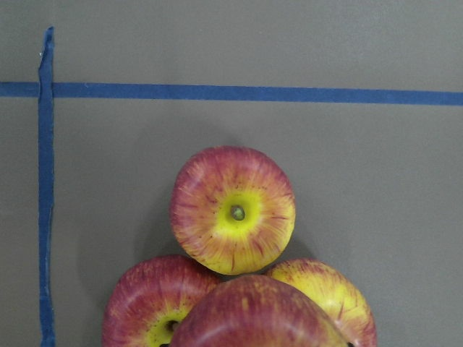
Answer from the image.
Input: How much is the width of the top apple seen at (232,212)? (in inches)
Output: 2.5 in
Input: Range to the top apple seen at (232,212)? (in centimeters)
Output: 16.4 cm
